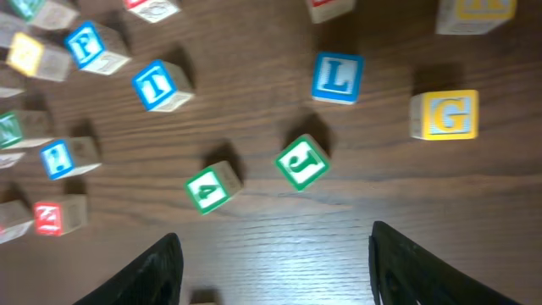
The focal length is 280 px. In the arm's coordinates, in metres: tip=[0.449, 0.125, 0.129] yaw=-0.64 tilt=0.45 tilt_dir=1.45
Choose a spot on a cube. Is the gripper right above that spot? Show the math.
Cube: at (445, 109)
Going straight down, the gripper lands at: (307, 187)
Gap right in the image: about 0.088 m
Gap up in the image: about 0.058 m
Image right, in the arm's axes = (cos(yaw), sin(yaw)) = (cos(-0.64), sin(-0.64)) = (0.802, -0.597)
Image up, in the arm's axes = (-sin(yaw), cos(yaw)) = (0.597, 0.802)
Move = gap right * image right + gap up * image up = 0.088 * (0.802, -0.597) + 0.058 * (0.597, 0.802) = (0.105, -0.006) m
Target = tip + move = (0.449, 0.125) + (0.105, -0.006) = (0.554, 0.119) m
Distance to move = sqrt(0.105^2 + (-0.006)^2) = 0.105 m
Lined up (within 0.02 m)? 0.105 >= 0.02, so no
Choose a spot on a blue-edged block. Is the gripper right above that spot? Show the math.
Blue-edged block: at (161, 84)
Going straight down, the gripper lands at: (307, 187)
Gap right in the image: about -0.110 m
Gap up in the image: about 0.082 m
Image right, in the arm's axes = (cos(yaw), sin(yaw)) = (cos(-0.64), sin(-0.64)) = (0.802, -0.597)
Image up, in the arm's axes = (-sin(yaw), cos(yaw)) = (0.597, 0.802)
Move = gap right * image right + gap up * image up = -0.110 * (0.802, -0.597) + 0.082 * (0.597, 0.802) = (-0.039, 0.131) m
Target = tip + move = (0.449, 0.125) + (-0.039, 0.131) = (0.410, 0.256) m
Distance to move = sqrt((-0.039)^2 + 0.131^2) = 0.137 m
Lined up (within 0.02 m)? 0.137 >= 0.02, so no
